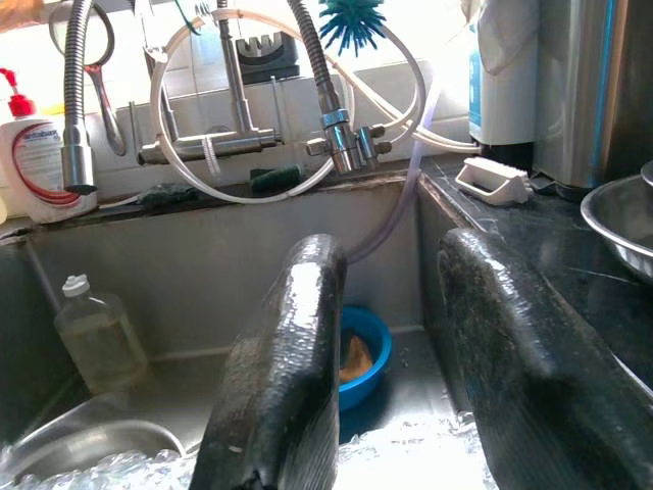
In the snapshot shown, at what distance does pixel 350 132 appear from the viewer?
0.33 meters

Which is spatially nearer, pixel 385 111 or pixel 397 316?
pixel 385 111

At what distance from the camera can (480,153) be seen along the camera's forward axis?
17.21 inches

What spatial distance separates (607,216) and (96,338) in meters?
0.54

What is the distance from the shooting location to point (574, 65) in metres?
0.29

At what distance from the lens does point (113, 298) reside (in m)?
0.52

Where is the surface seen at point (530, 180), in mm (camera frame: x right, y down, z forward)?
(183, -51, 352)

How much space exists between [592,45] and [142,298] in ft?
1.80

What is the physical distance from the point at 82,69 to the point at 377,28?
0.24 metres

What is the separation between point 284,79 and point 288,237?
0.652ft

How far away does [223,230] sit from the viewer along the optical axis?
1.660 feet

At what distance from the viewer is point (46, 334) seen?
0.53 metres

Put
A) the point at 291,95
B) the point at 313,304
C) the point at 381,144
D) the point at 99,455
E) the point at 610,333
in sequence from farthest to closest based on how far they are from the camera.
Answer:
1. the point at 291,95
2. the point at 99,455
3. the point at 381,144
4. the point at 610,333
5. the point at 313,304

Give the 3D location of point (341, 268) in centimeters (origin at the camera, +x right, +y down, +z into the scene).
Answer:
(0.4, 0.6, 8.0)

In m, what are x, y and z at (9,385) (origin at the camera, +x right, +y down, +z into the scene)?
(-0.368, 0.174, 0.469)

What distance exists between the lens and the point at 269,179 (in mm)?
479

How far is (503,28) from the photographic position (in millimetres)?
348

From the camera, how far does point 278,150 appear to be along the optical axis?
507 millimetres

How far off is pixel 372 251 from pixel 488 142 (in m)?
0.19

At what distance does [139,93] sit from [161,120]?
109 millimetres

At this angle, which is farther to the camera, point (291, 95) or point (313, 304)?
point (291, 95)

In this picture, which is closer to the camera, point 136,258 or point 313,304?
point 313,304

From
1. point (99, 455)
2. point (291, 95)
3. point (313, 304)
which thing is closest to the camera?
point (313, 304)
